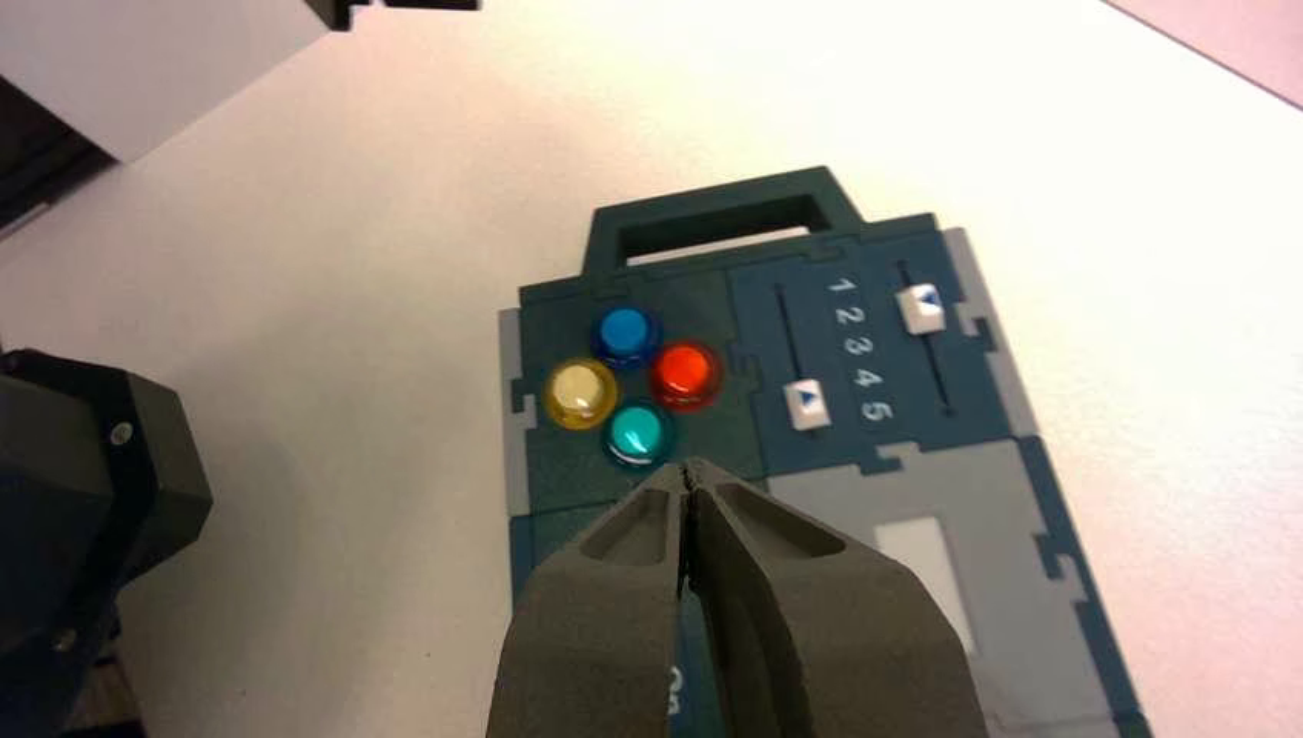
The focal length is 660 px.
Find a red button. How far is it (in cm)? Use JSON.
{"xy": [686, 368], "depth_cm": 27.8}
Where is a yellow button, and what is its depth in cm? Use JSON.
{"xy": [581, 392], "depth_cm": 28.1}
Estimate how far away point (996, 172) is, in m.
0.397
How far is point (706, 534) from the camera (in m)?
0.115
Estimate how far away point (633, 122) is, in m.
0.452
